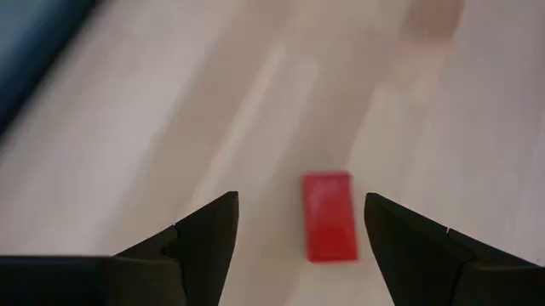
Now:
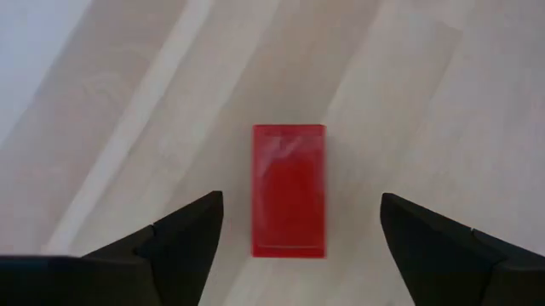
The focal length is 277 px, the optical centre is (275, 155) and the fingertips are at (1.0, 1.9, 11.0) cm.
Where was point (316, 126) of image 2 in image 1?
[343, 175]
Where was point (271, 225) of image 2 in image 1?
[320, 241]
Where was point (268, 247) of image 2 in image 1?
[319, 256]
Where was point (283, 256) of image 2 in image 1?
[330, 261]
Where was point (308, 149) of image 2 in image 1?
[340, 191]
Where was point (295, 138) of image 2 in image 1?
[331, 184]
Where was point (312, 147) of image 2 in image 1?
[342, 190]
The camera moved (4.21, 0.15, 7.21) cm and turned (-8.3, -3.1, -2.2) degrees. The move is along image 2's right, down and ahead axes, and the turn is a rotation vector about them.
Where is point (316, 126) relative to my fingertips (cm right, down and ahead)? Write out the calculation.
Same point in image 1: (343, 175)
Lens distortion: small
Corrected for the turn = (343, 175) rotated by (8.3, 3.1, 2.2) degrees = (359, 138)
Parallax in x = 359 - 316 = 43 px
Pixels from centre = 359 - 275 = 84 px
Depth = (focal length × move right - pixels from centre × move ahead) / parallax = (277 × 4.21 - 84 × 7.21) / 43 = (1166.17 - 605.64) / 43 = 560.53 / 43 = 13.0 cm
Right of the camera = (x - centre x) × depth / focal length = (316 - 275) × 13.0 / 277 = 1.9 cm
Down from the camera = (y - centre y) × depth / focal length = (126 - 155) × 13.0 / 277 = -1.4 cm
Offset = (right, down, depth) - fingertips = (1.9, -1.4, 13.0) - (1.0, 1.9, 11.0) = (0.9, -3.3, 2.0) cm
Between the fingers? no
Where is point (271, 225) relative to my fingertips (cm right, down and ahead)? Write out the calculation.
Same point in image 1: (320, 241)
Lens distortion: small
Corrected for the turn = (320, 241) rotated by (8.3, 3.1, 2.2) degrees = (331, 201)
Parallax in x = 331 - 271 = 60 px
Pixels from centre = 331 - 275 = 56 px
Depth = (focal length × move right - pixels from centre × move ahead) / parallax = (277 × 4.21 - 56 × 7.21) / 60 = (1166.17 - 403.76) / 60 = 762.41 / 60 = 12.7 cm
Right of the camera = (x - centre x) × depth / focal length = (271 - 275) × 12.7 / 277 = -0.2 cm
Down from the camera = (y - centre y) × depth / focal length = (225 - 155) × 12.7 / 277 = 3.2 cm
Offset = (right, down, depth) - fingertips = (-0.2, 3.2, 12.7) - (1.0, 1.9, 11.0) = (-1.2, 1.3, 1.7) cm
Between the fingers? no
